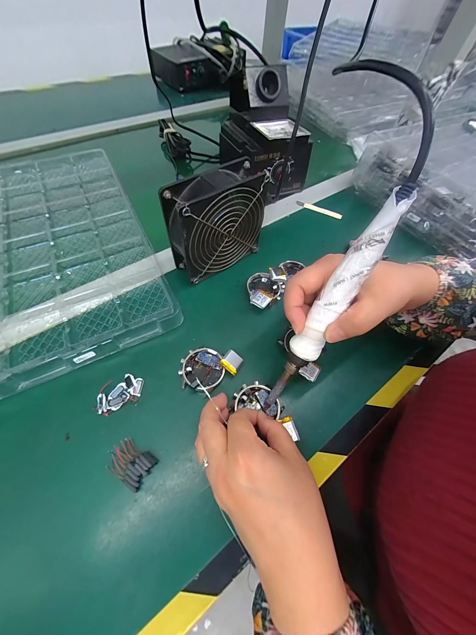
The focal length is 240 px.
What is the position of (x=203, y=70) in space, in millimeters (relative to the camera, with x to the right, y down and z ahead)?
(-98, -711, 679)

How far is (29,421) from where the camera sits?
9.30 inches

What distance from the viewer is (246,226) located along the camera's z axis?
30.3 centimetres

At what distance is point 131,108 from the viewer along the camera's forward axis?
72.8 centimetres

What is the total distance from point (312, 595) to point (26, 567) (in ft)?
0.706

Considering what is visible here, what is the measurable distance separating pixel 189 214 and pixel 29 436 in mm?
269

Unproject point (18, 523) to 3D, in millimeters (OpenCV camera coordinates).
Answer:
(-185, 173, 198)

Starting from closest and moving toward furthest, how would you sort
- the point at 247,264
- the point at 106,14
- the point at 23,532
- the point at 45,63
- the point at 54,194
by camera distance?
the point at 23,532, the point at 247,264, the point at 54,194, the point at 106,14, the point at 45,63

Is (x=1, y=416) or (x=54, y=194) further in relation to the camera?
(x=54, y=194)

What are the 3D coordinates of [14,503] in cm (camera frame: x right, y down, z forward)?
(-19.5, 16.2, 20.6)

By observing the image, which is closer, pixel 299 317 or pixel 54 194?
pixel 299 317

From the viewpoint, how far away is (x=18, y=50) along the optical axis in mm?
983

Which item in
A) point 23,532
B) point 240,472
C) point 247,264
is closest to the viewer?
point 240,472

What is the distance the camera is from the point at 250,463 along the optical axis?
0.164 metres

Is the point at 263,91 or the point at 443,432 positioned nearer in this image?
the point at 443,432

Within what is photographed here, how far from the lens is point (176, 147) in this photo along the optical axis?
48.8cm

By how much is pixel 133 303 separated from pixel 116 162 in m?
0.463

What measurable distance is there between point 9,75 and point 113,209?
1.360 metres

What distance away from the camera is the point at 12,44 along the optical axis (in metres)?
0.966

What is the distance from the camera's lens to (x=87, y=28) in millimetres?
882

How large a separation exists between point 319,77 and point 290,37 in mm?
376

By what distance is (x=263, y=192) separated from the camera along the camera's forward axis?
0.280 metres

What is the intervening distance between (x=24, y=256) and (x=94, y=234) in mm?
99
